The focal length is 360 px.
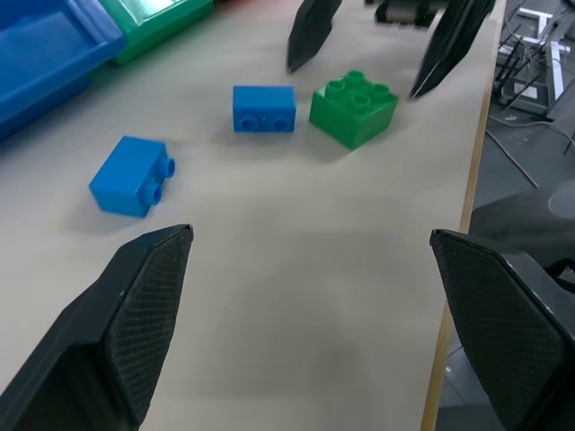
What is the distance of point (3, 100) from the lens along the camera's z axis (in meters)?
0.152

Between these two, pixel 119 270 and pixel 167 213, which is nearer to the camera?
pixel 119 270

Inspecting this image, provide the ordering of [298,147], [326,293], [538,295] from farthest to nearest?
1. [298,147]
2. [326,293]
3. [538,295]

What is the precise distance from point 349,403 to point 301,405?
15 mm

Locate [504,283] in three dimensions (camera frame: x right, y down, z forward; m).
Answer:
(0.043, 0.013, 0.070)

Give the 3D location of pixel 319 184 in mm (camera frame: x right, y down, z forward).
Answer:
(15, -16, 172)

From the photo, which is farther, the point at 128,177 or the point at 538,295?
the point at 128,177

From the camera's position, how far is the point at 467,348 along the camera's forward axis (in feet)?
0.269

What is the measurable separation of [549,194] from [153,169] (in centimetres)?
39.5

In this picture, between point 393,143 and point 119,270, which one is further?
point 393,143

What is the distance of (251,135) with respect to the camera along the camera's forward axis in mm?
190

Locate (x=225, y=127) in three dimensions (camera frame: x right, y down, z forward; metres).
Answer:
(-0.034, -0.048, 0.191)

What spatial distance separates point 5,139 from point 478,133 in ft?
0.817

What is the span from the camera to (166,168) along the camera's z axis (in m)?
0.159

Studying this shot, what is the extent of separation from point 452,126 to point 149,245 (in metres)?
0.185

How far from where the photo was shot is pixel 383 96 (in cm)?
18.3

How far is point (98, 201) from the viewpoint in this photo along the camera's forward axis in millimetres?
148

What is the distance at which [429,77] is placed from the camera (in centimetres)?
19.2

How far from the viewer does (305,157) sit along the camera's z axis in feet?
0.602

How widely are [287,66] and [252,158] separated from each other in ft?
0.268

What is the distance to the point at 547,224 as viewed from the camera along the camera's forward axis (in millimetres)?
360

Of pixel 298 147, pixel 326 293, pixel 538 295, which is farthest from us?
pixel 298 147
